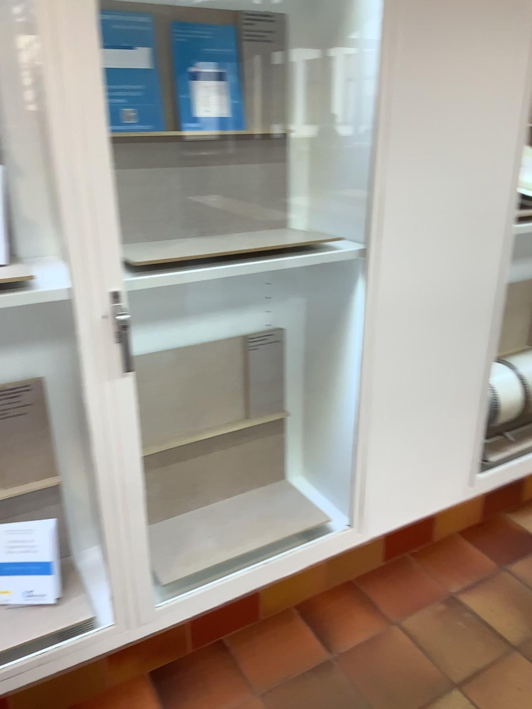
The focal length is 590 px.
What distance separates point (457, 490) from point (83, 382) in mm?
1513

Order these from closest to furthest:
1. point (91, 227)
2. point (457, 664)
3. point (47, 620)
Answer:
point (91, 227), point (47, 620), point (457, 664)

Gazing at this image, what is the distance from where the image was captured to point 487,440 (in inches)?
92.1

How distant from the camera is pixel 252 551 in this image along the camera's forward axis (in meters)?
1.89

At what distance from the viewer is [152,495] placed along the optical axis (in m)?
1.95

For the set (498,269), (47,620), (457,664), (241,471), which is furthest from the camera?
(241,471)

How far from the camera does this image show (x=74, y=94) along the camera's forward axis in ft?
3.87

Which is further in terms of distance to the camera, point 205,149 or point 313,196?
point 313,196

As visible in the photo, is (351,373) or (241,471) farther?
(241,471)

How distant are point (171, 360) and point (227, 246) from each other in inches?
18.1

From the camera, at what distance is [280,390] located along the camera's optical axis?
216cm

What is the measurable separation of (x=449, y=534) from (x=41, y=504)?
147 cm

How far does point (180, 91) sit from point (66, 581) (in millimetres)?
1427

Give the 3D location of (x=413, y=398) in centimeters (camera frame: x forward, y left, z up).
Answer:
(198, -50, -18)

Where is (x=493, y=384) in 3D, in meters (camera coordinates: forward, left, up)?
(2.25, -0.87, -0.15)

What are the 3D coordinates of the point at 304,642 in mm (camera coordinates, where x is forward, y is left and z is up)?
(1785, -121, -897)

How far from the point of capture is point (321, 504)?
207 cm

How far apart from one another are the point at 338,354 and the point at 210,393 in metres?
0.46

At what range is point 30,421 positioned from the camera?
5.53 feet

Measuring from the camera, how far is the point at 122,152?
5.21 ft

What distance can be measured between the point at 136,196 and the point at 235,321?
54 centimetres

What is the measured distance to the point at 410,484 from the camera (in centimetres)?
213

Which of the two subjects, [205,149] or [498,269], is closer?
[205,149]
